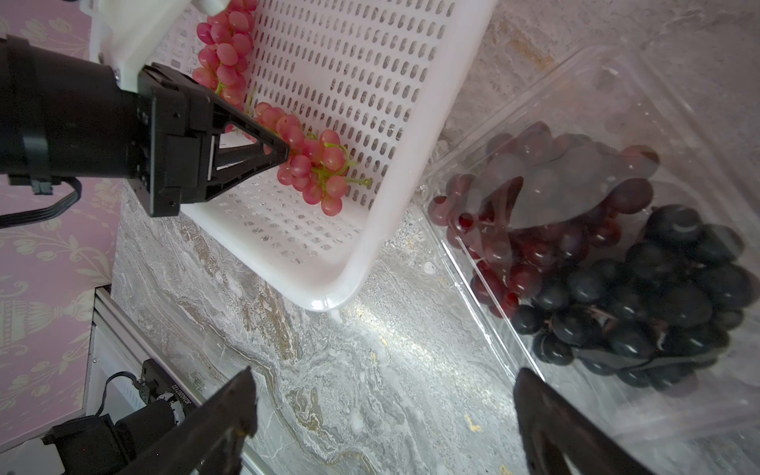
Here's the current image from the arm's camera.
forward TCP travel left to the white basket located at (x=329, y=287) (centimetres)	6
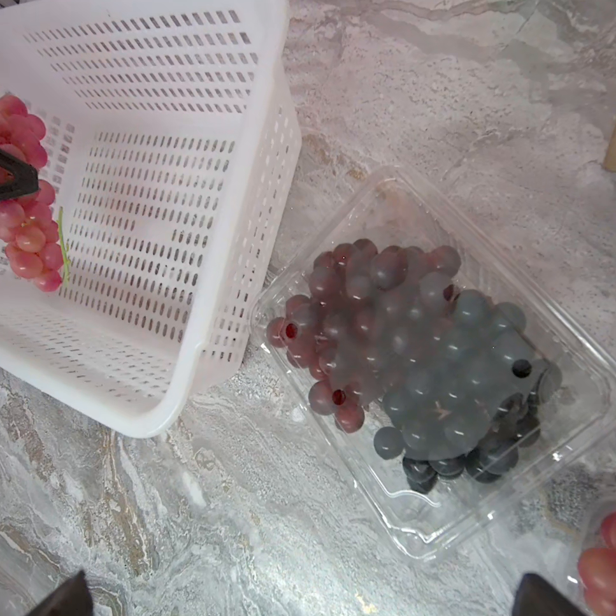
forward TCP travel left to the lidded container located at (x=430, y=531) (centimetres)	14
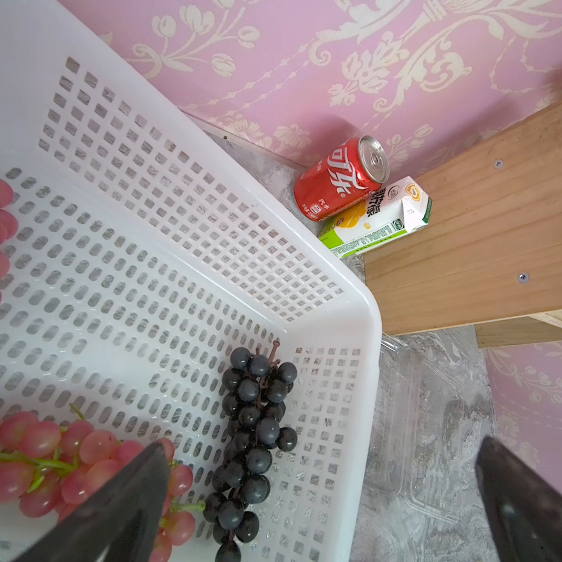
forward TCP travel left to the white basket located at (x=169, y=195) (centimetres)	19
